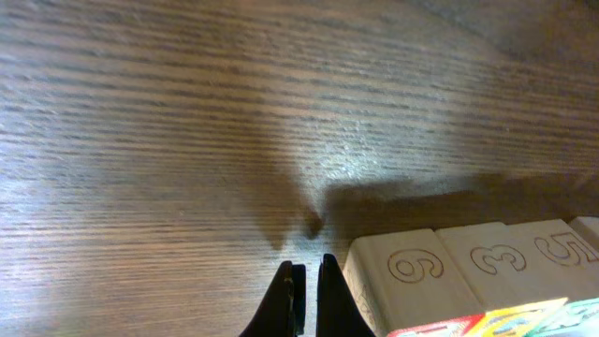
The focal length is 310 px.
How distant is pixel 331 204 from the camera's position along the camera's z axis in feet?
0.289

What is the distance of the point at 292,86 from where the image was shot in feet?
0.204

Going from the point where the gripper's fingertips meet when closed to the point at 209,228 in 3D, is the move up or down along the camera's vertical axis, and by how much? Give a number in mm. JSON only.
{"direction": "up", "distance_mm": 17}

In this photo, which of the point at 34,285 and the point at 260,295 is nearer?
the point at 34,285

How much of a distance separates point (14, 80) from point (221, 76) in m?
0.034

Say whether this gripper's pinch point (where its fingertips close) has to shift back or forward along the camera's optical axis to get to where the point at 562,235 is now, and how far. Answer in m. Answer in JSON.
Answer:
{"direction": "forward", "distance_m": 0.019}

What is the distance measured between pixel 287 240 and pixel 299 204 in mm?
16

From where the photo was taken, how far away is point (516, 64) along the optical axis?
0.069 m

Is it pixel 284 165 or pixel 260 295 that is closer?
pixel 284 165

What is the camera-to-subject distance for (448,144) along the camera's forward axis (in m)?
0.082

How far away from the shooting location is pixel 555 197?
0.110 meters

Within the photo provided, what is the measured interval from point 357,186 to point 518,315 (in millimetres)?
65

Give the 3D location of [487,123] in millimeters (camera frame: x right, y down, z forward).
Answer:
(49, -12, 79)

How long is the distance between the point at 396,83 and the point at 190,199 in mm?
56

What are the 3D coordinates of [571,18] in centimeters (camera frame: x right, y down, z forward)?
(5.8, -3.2, 6.4)

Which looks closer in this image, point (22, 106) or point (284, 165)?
point (22, 106)

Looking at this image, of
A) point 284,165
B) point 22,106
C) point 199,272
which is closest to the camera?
point 22,106

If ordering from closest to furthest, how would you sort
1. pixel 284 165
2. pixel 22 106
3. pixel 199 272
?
pixel 22 106 < pixel 284 165 < pixel 199 272

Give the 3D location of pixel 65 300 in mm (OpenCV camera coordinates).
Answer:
(-72, 40, 93)

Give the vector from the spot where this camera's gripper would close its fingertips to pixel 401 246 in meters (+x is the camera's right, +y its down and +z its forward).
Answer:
(0.034, -0.008, 0.004)

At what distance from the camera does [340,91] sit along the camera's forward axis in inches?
2.56

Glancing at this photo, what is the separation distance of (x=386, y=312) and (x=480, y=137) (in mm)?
55

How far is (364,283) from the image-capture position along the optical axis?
0.093 meters

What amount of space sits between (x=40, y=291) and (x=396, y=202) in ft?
0.356

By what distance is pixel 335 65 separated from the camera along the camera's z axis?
0.200ft

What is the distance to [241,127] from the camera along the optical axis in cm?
6.6

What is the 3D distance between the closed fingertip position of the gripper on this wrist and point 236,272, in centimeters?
2.1
